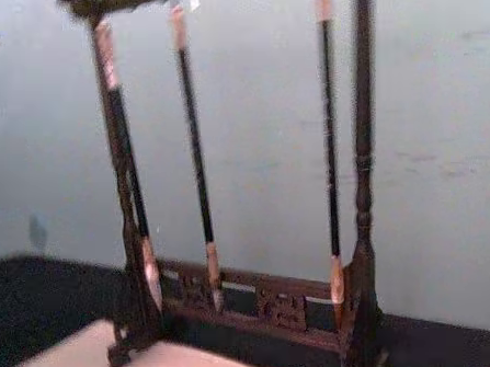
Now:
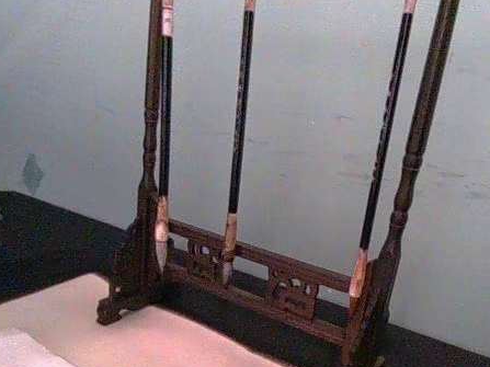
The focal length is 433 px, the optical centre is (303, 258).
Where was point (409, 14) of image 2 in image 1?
[328, 21]
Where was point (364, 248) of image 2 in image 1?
[336, 254]
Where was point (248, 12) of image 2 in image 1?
[180, 51]
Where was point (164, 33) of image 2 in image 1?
[112, 85]
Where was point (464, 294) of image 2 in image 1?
[460, 273]
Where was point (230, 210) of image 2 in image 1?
[208, 240]
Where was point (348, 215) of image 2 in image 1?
hidden
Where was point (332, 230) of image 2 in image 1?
[321, 234]
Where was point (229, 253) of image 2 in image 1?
[216, 281]
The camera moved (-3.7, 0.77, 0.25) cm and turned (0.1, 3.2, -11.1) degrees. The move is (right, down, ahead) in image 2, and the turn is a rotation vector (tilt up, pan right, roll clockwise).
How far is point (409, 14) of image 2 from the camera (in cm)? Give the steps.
In image 1: (328, 21)
Lens distortion: small
Without the rotation = (328, 21) rotated by (-0.1, -3.2, 11.1) degrees = (349, 30)
Disparity in x = 349 − 409 = -60 px
Pixels from centre = 349 − 303 = 46 px
Depth = (focal length × move right − pixels from centre × move ahead) ÷ disparity = (433 × (-3.7) − 46 × 0.25) ÷ (-60) = (-1602.1 − 11.5) ÷ (-60) = -1613.6 ÷ (-60) = 26.9 cm
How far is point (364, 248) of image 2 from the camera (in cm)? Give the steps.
In image 1: (336, 254)
Lens distortion: small
Without the rotation = (336, 254) rotated by (-0.1, -3.2, 11.1) degrees = (312, 259)
Disparity in x = 312 − 364 = -52 px
Pixels from centre = 312 − 303 = 9 px
Depth = (focal length × move right − pixels from centre × move ahead) ÷ disparity = (433 × (-3.7) − 9 × 0.25) ÷ (-52) = (-1602.1 − 2.25) ÷ (-52) = -1604.35 ÷ (-52) = 30.9 cm
